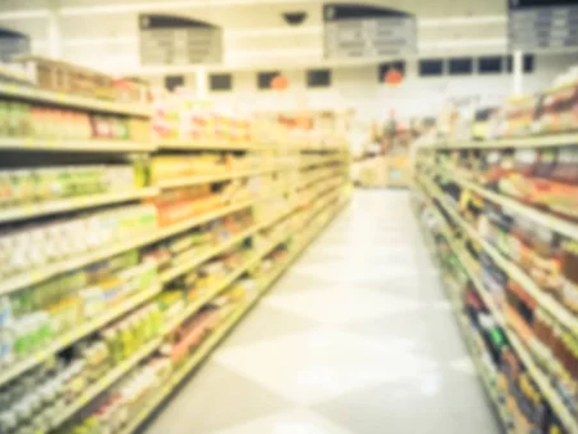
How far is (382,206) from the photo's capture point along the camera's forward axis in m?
14.5

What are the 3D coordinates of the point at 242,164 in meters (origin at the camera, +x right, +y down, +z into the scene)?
(-0.49, -0.56, 5.63)

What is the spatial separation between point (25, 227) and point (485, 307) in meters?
3.38

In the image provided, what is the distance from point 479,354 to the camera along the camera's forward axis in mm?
4000

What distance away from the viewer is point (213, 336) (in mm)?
4421

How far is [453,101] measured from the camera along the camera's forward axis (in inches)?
326

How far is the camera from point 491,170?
403 centimetres

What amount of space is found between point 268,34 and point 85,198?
359 inches

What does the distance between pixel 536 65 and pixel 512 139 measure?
14.7 m

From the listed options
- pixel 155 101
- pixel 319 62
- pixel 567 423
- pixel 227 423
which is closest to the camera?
pixel 567 423

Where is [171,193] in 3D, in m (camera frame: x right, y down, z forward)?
(-0.91, -0.18, 4.09)

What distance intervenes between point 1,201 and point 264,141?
442 centimetres

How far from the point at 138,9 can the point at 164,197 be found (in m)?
6.05

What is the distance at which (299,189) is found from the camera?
353 inches

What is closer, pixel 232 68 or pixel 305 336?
pixel 305 336

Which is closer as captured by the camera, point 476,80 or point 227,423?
point 227,423

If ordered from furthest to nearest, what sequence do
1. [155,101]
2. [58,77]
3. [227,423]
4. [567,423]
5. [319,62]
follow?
[319,62]
[155,101]
[227,423]
[58,77]
[567,423]

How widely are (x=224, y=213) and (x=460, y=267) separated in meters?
2.46

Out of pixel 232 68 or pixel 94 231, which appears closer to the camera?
pixel 94 231

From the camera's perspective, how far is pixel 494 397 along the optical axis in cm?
333

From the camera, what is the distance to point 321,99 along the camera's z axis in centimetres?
1768

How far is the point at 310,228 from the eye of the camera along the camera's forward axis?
9573 millimetres

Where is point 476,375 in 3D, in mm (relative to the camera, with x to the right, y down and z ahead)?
(1382, 1166, 3931)
